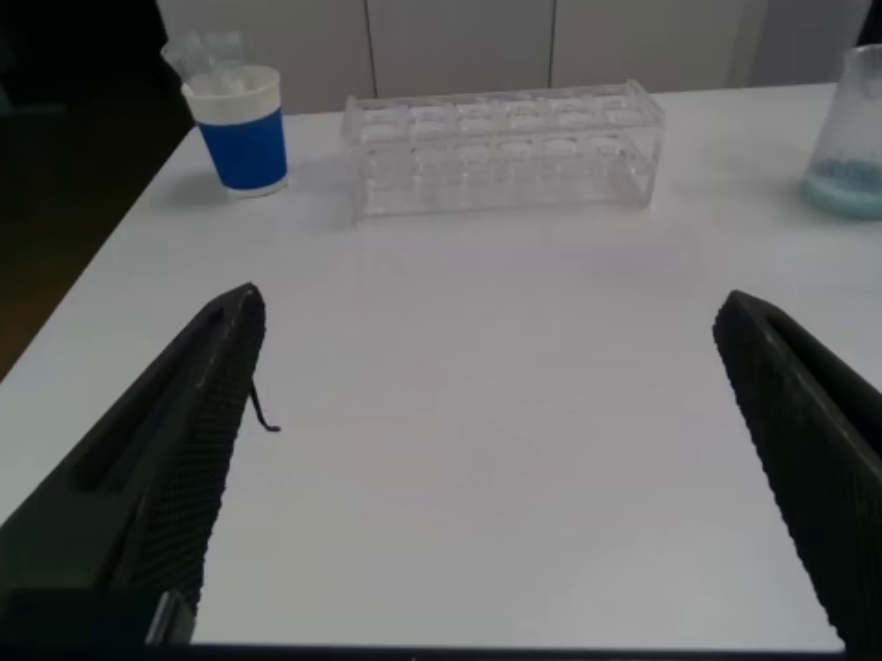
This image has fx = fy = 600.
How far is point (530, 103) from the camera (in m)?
0.480
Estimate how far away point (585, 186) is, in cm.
47.2
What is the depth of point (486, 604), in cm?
24.3
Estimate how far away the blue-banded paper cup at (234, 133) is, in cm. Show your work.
Physical size ≈ 9.8 cm
Opposite edges: (230, 73), (239, 195)
Size in the image = √((239 − 230)² + (195 − 73)²) = 122 px
Distance = focal length × physical size ÷ size in the image = 600 × 9.8 ÷ 122 = 48.2 cm
